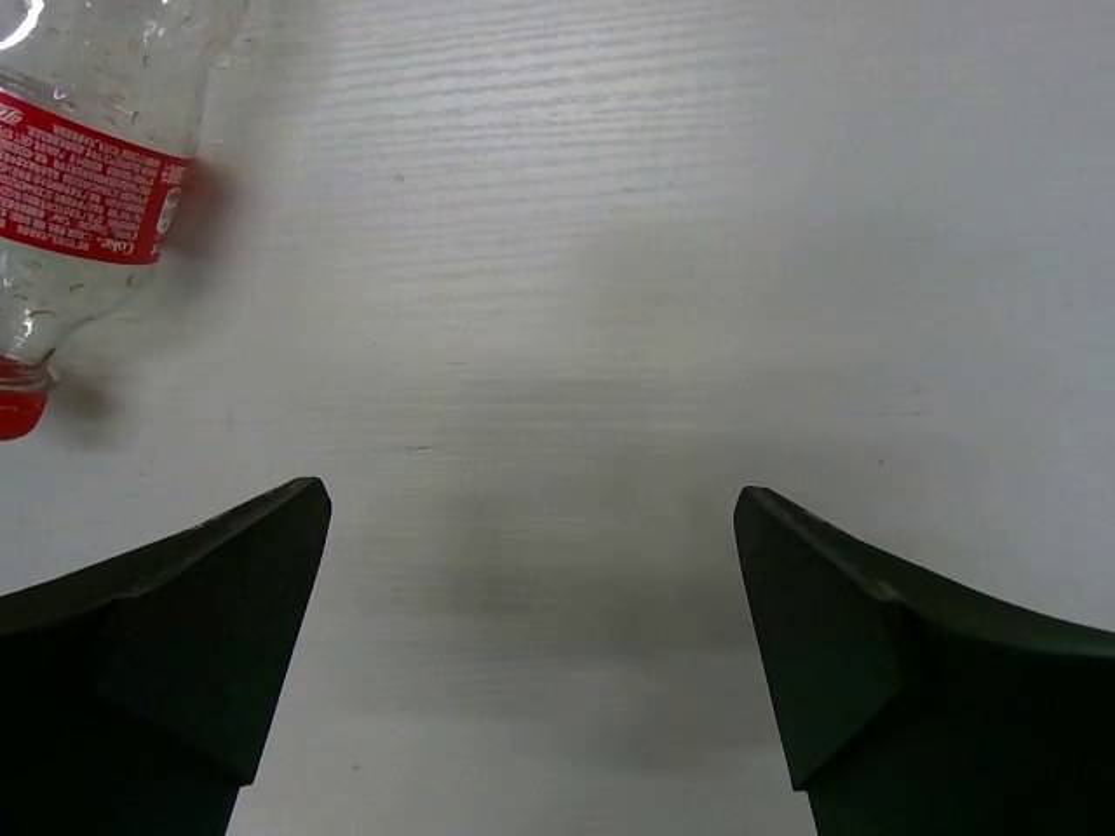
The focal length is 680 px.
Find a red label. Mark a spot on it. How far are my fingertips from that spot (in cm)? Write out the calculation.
Where the fingertips would meet: at (529, 504), depth: about 14.9 cm
Red label: at (94, 195), depth: about 16.4 cm
Forward = object depth - fingertip depth = 16.4 - 14.9 = 1.5 cm
Right of the fingertips: about -10.7 cm
Down from the fingertips: about -7.3 cm
Total distance = sqrt(forward^2 + right^2 + down^2) = sqrt(1.5^2 + (-10.7)^2 + (-7.3)^2) = 13.0 cm
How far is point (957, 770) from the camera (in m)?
0.068
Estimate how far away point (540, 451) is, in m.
0.211
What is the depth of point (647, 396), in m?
0.205
